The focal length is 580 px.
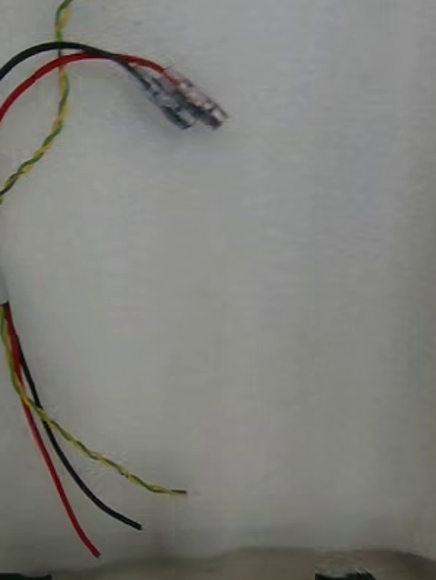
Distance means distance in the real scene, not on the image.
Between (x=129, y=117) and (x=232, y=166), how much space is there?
3.5cm

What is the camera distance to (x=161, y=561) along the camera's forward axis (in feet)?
0.704

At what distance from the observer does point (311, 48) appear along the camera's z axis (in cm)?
17.5

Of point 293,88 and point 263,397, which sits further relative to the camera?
point 263,397

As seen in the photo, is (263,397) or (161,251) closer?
(161,251)

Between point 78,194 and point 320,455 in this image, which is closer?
point 78,194

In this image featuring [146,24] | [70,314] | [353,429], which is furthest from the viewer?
[353,429]

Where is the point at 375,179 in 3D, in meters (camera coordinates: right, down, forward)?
(0.050, -0.035, 0.189)

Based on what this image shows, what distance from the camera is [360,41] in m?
0.176

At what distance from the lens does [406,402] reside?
0.705 feet

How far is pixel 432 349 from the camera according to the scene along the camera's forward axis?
8.29 inches

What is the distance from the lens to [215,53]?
0.559ft

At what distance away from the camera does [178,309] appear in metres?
0.191

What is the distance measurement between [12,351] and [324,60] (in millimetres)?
134

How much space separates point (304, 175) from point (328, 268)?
3.2cm

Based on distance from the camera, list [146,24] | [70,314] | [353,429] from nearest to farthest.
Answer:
[146,24] < [70,314] < [353,429]

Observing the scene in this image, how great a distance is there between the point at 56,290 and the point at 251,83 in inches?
3.45

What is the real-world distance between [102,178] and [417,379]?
0.132 m

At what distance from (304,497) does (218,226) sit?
4.34 inches

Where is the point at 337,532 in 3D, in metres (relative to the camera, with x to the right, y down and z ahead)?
(0.047, 0.096, 0.226)

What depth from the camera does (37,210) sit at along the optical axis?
6.87 inches

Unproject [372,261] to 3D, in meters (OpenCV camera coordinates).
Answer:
(0.052, -0.009, 0.197)

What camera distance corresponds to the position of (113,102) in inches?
6.66
